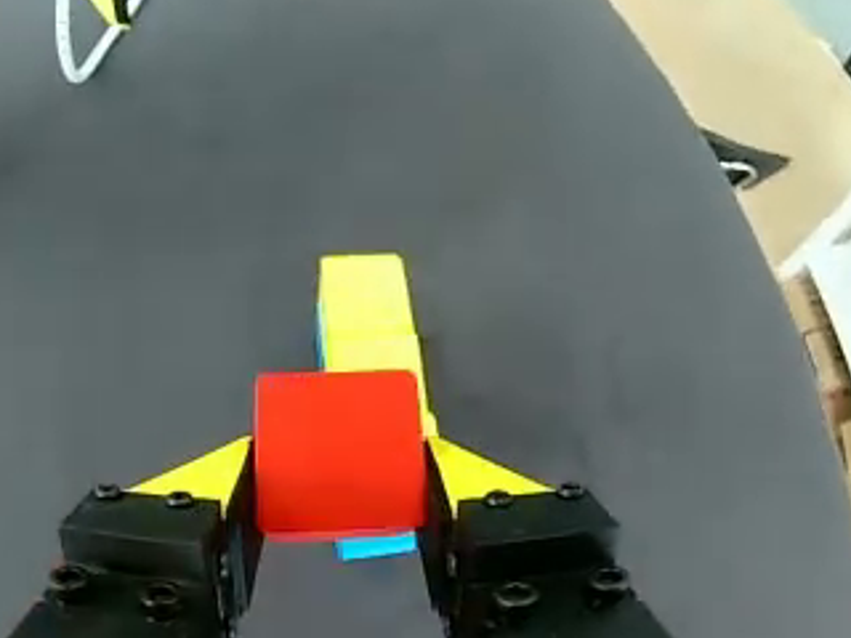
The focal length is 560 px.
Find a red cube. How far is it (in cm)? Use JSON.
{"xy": [339, 447], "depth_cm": 9.6}
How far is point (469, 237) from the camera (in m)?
0.33
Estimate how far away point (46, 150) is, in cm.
33.6
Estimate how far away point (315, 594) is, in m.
0.21
